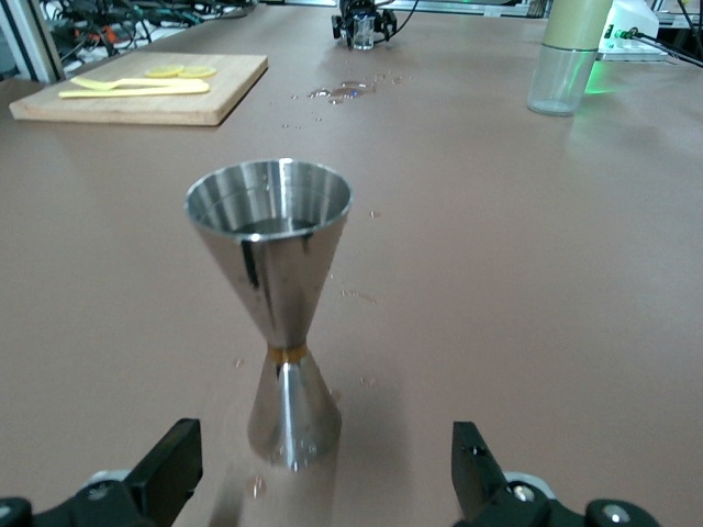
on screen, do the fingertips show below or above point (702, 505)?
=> above
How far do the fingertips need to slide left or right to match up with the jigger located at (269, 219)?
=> 1.8 cm left
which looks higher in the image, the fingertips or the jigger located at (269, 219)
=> the jigger located at (269, 219)
